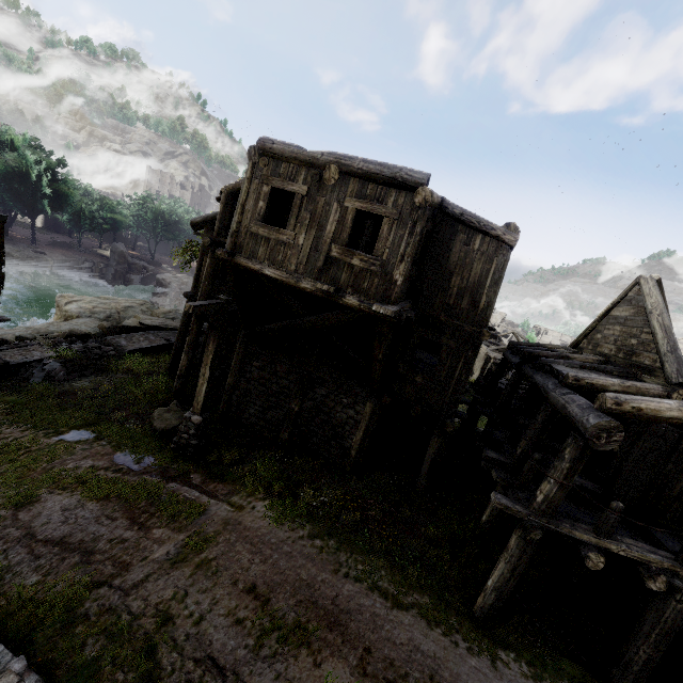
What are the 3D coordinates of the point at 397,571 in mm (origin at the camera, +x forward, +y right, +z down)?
(7648, 1255, 5151)

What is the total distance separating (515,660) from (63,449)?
36.5ft

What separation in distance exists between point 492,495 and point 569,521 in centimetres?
144

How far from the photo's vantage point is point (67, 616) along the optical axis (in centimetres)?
528

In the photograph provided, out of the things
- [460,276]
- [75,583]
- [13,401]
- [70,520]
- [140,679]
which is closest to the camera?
[140,679]

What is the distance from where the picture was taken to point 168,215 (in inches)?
2405

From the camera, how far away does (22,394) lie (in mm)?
11445

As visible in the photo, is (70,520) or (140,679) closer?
(140,679)

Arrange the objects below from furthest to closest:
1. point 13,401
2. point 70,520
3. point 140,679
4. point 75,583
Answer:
point 13,401
point 70,520
point 75,583
point 140,679

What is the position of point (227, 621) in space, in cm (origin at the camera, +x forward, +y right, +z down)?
(573, -191, 470)

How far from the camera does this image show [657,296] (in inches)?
415

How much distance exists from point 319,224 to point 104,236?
254 ft

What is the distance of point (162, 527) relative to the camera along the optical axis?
23.6 feet

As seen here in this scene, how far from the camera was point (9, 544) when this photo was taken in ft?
20.0

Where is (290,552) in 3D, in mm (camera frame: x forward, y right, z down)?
(7324, -1087, 4520)

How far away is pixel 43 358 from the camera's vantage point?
15.0 meters

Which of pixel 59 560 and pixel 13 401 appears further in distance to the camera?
pixel 13 401

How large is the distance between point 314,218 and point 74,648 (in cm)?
882

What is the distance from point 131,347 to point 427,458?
17.7 m

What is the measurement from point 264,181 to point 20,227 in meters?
65.9

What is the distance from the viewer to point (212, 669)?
504 centimetres

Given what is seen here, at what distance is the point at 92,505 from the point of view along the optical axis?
24.0ft

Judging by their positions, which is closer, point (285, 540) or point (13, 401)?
point (285, 540)
